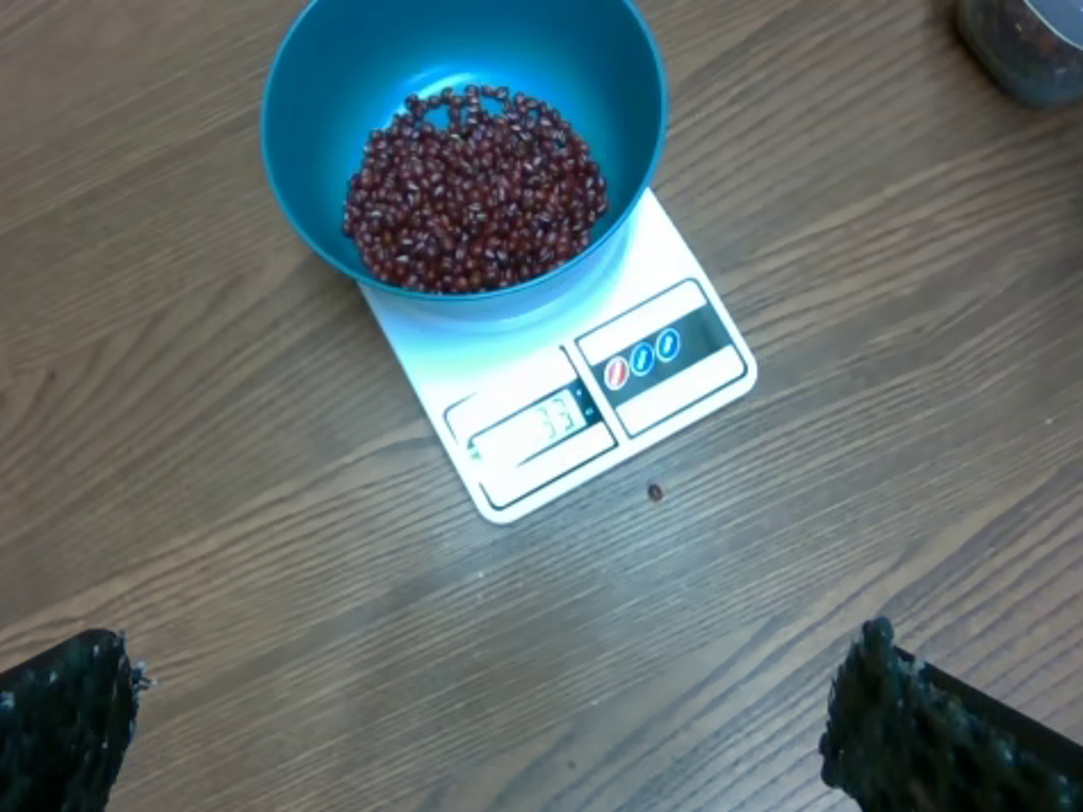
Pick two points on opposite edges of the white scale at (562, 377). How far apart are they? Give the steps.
Physical size ≈ 15.2 cm
Edges: (428, 410), (700, 268)
Size in the image = sqrt((700 - 428)^2 + (410 - 268)^2) = 307 px
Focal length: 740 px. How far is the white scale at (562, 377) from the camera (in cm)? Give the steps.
Depth = focal length * physical size / size in the image = 740 * 15.2 / 307 = 36.6 cm
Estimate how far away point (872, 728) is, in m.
0.09
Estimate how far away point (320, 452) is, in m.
0.38
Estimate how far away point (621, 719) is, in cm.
34.7
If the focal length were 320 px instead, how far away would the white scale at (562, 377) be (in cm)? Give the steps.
Depth = focal length * physical size / size in the image = 320 * 15.2 / 307 = 15.8 cm
